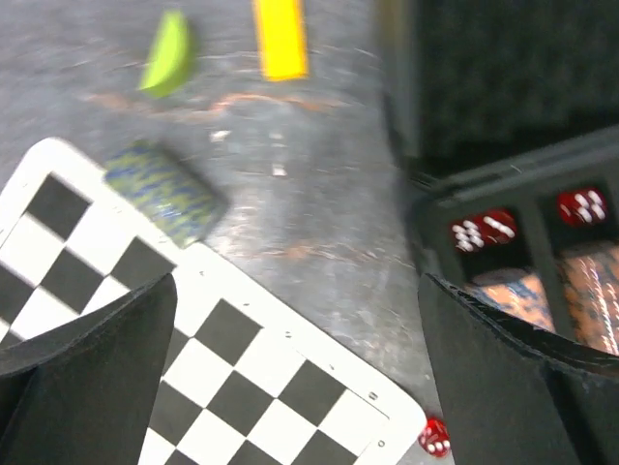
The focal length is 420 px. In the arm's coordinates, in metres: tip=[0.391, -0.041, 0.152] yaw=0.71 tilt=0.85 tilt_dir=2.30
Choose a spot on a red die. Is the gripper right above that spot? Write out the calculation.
Red die: at (581, 205)
Spot straight below the gripper: (303, 253)
Error right in the picture ≈ 0.162 m
Error up in the picture ≈ 0.031 m
Picture right, in the arm's axes = (cos(yaw), sin(yaw)) = (cos(0.71), sin(0.71)) = (0.758, 0.652)
Picture up, in the arm's axes = (-sin(yaw), cos(yaw)) = (-0.652, 0.758)
Move = error right × picture right + error up × picture up = 0.162 × (0.758, 0.652) + 0.031 × (-0.652, 0.758) = (0.103, 0.129) m
Target = tip + move = (0.391, -0.041) + (0.103, 0.129) = (0.494, 0.088) m
Distance to move = √(0.103² + 0.129²) = 0.165 m
Lined up (within 0.02 m)? 0.165 ≥ 0.02, so no
